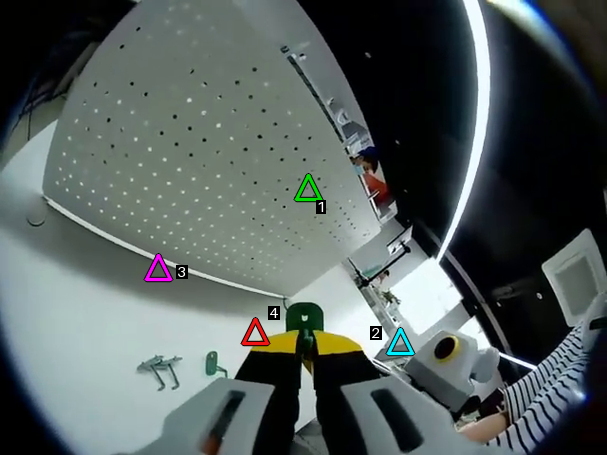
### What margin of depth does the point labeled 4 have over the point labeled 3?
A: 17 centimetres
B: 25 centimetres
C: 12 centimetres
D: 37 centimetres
C

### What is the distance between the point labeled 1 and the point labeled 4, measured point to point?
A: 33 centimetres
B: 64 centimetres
A

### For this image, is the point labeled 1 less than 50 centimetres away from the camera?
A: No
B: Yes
B

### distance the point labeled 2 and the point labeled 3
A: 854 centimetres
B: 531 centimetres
B

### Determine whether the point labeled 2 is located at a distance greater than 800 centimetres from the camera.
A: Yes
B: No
B

